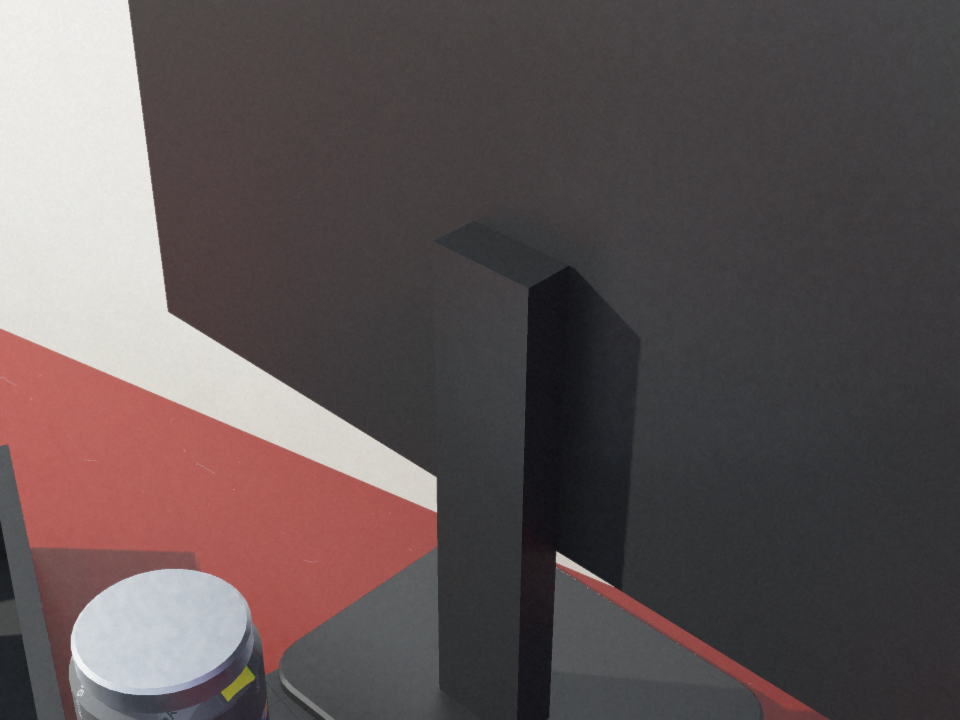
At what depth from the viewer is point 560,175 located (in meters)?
0.626

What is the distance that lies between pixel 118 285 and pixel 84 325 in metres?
0.078

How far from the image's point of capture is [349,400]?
0.807 metres

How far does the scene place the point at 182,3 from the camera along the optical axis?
30.15 inches

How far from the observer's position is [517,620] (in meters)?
0.733

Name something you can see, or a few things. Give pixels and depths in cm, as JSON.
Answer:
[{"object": "jar", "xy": [168, 651], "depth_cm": 66.7}]

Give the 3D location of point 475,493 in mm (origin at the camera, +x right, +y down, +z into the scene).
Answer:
(-2, 62, 714)

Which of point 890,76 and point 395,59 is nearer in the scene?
point 890,76

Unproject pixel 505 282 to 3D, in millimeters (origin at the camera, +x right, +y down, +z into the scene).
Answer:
(11, -32, 636)

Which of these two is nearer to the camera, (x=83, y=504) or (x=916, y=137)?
(x=916, y=137)

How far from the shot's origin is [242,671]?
0.676 metres

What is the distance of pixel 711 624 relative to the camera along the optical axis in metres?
0.675

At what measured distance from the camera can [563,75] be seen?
60.2 cm

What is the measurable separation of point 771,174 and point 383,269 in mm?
242

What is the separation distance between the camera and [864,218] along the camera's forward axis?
0.529 metres

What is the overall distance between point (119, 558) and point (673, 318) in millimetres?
437

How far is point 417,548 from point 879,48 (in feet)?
1.646

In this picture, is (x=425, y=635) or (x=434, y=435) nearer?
(x=434, y=435)
